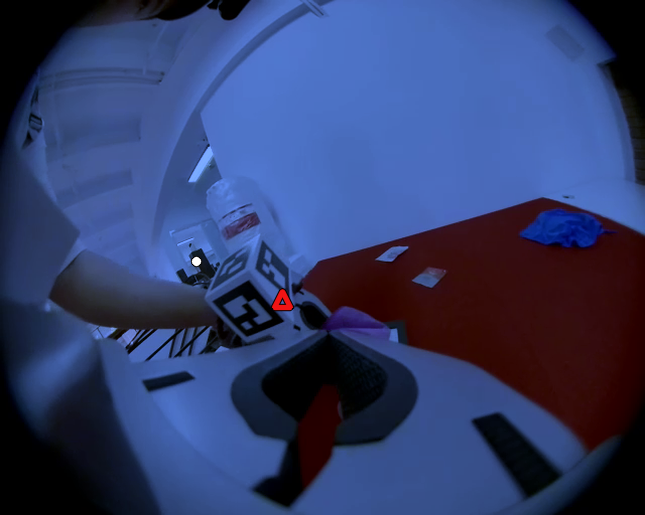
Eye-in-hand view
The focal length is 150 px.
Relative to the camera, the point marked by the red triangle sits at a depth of 5 inches.
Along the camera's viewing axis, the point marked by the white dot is 59 inches out.
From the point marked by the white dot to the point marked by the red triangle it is 79 inches.
